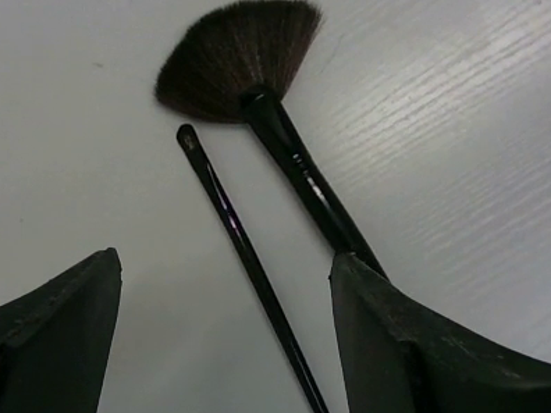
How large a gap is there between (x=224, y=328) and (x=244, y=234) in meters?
0.04

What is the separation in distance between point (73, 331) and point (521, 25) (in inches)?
8.66

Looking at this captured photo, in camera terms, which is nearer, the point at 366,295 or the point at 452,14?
the point at 366,295

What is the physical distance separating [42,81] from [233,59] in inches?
3.58

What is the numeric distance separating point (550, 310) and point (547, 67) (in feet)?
0.34

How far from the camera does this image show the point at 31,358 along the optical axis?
89 millimetres

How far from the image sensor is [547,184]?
0.24m

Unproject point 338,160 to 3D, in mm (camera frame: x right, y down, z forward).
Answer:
(27, -20, 240)

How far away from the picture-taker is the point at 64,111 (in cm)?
24.6

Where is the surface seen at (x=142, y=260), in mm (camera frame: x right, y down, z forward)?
(-60, 24, 244)

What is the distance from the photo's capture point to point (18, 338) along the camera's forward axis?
85mm

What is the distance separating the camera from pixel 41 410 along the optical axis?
0.09 m

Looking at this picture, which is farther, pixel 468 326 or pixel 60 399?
pixel 468 326

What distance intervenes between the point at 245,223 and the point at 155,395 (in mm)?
88

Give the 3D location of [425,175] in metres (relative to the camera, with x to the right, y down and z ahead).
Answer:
(0.064, -0.013, 0.238)

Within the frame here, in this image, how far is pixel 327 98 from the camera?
240 millimetres

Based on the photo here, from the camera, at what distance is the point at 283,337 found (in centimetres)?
23.7

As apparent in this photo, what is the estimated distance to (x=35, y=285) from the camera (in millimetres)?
247

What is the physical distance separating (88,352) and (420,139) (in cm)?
16.9

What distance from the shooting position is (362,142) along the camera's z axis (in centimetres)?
24.0
